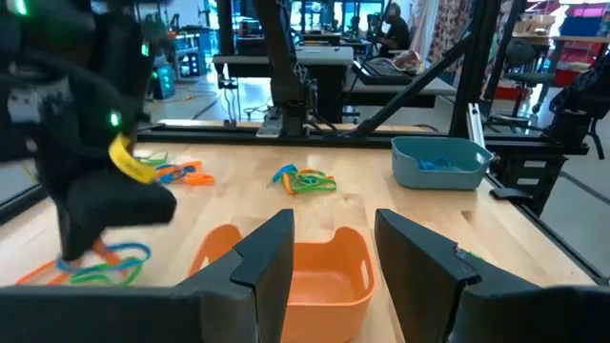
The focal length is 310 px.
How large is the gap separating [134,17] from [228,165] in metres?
0.372

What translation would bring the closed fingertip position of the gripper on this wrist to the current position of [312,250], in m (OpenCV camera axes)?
(-0.005, 0.060, 0.215)

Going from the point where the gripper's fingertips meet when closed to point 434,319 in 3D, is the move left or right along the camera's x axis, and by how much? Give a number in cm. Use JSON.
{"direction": "right", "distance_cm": 1.8}

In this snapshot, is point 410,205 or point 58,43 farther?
point 410,205

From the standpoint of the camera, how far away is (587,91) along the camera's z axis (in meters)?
0.607

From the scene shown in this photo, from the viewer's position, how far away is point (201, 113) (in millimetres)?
3762

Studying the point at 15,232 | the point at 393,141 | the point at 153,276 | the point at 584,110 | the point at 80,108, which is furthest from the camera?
the point at 584,110

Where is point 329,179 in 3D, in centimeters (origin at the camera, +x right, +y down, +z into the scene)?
(3.7, 0.9, 52.4)

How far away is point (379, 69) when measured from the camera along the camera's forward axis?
1.109 meters

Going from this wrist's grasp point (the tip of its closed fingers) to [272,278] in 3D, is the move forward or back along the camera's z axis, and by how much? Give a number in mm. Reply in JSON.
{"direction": "back", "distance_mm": 39}

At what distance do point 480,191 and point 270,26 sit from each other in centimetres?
44.8

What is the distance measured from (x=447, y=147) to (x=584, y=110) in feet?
1.055

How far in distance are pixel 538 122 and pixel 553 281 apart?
403.1cm

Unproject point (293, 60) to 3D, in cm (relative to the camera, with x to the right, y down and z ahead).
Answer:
(-2.8, -21.7, 58.7)

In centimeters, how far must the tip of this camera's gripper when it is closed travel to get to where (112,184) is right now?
16.8

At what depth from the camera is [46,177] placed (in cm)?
21.0

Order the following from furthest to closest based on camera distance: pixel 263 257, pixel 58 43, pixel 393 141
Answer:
pixel 393 141 → pixel 58 43 → pixel 263 257

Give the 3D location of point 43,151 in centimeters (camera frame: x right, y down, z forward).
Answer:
(-17.6, -1.5, 20.3)

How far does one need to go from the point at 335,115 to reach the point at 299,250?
78.1cm

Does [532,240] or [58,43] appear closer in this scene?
[58,43]

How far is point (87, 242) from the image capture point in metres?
0.264

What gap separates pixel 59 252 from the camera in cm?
36.0

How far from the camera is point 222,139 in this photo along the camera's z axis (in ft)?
2.268

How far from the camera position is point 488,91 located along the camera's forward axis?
350.6cm

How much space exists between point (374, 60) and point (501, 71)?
118.44 inches

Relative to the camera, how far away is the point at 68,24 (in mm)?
186

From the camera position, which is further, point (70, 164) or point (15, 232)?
point (15, 232)
